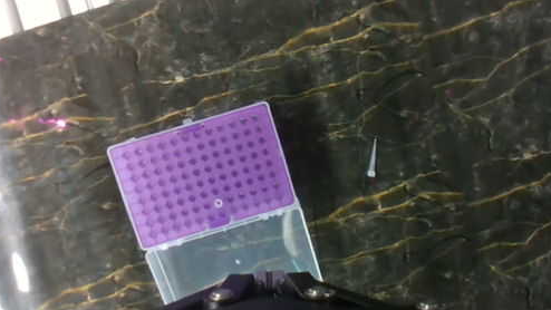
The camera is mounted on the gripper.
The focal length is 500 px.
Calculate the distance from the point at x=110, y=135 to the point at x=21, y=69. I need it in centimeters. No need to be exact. About 9 cm
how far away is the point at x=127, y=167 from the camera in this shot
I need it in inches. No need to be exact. About 15 in
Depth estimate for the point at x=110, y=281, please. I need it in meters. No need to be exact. About 0.43 m
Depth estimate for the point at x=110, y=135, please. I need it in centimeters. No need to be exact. About 41 cm
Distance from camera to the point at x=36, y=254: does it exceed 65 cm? No
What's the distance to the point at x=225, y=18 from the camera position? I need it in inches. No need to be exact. About 16 in
